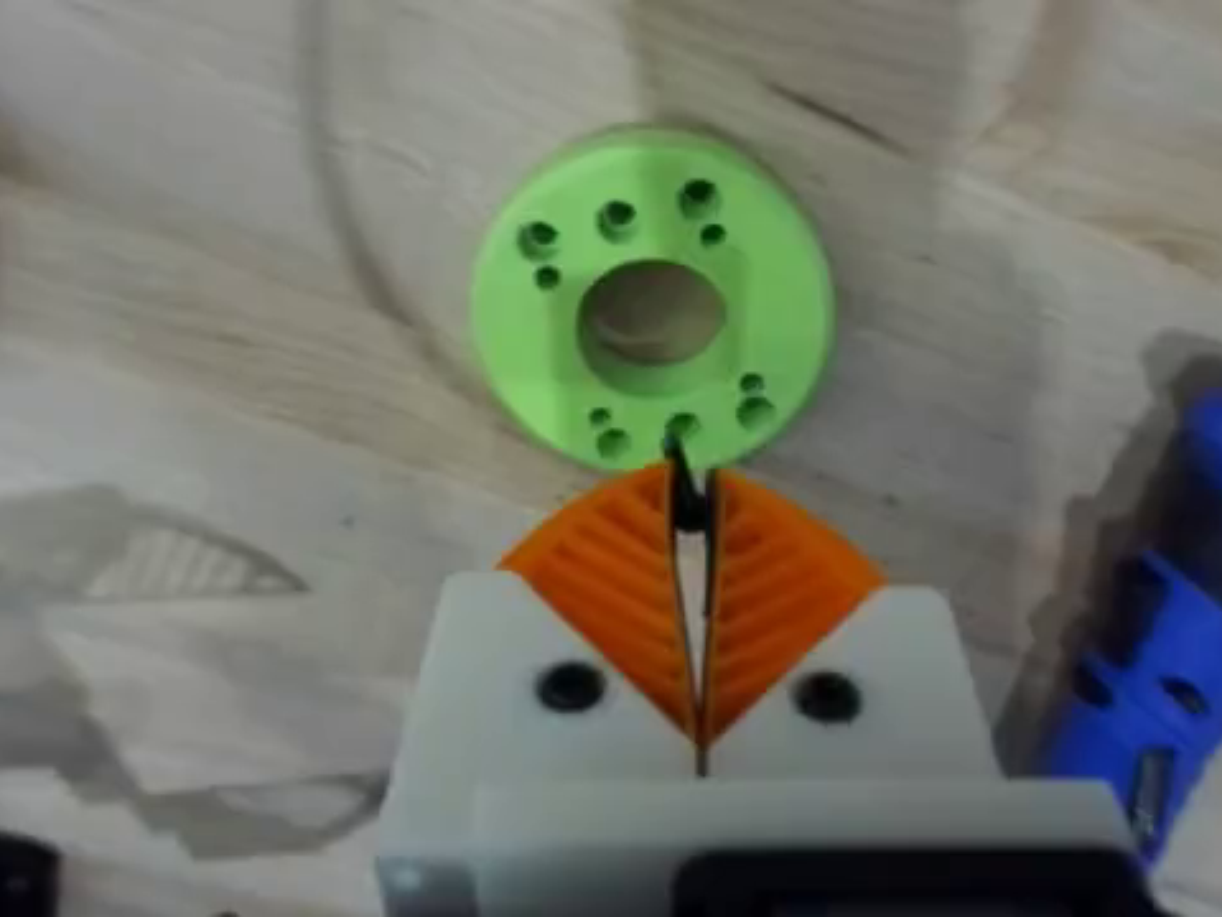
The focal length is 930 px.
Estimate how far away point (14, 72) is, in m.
0.212
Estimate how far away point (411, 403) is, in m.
0.261
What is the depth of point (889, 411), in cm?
26.1
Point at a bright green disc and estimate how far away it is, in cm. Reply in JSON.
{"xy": [650, 194], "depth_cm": 20.6}
